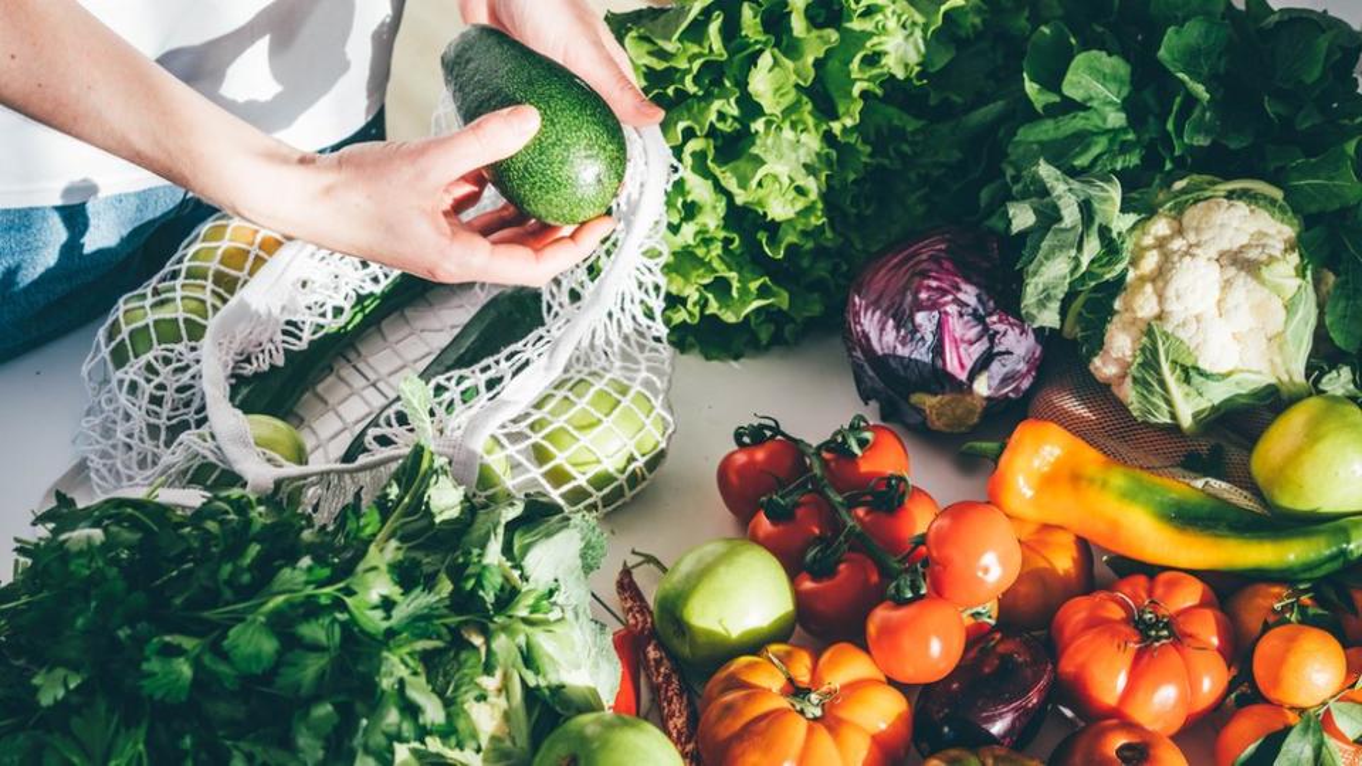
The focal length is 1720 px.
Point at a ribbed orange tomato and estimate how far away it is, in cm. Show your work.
Position in the image: (1145, 651)
Edge pixels: (1059, 657), (1233, 646)
Size in the image = sqrt((1233 - 1059)**2 + (657 - 646)**2) = 174 px
Actual size ~ 8.9 cm
Distance = focal length * actual size / size in the image = 1720 * 8.9 / 174 = 88.0 cm
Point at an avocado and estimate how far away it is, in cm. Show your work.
Position in the image: (562, 136)
Edge pixels: (464, 31), (606, 209)
Size in the image = sqrt((606 - 464)**2 + (209 - 31)**2) = 228 px
Actual size ~ 12.1 cm
Distance = focal length * actual size / size in the image = 1720 * 12.1 / 228 = 91.3 cm
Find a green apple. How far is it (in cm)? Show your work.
Position in the image: (722, 603)
Edge pixels: (657, 630), (786, 576)
Size in the image = sqrt((786 - 657)**2 + (630 - 576)**2) = 140 px
Actual size ~ 7.4 cm
Distance = focal length * actual size / size in the image = 1720 * 7.4 / 140 = 90.9 cm
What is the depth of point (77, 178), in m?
0.973
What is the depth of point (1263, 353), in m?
0.952
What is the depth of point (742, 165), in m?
0.985
